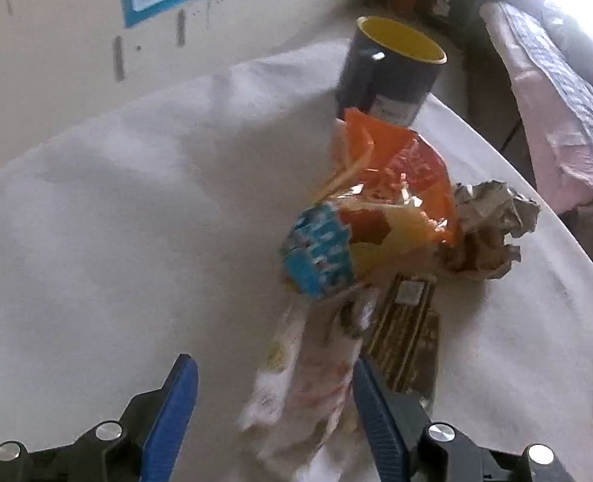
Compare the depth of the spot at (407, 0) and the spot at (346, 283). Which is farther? the spot at (407, 0)
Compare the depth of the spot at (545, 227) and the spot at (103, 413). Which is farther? the spot at (545, 227)
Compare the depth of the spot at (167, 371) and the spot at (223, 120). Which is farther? the spot at (223, 120)
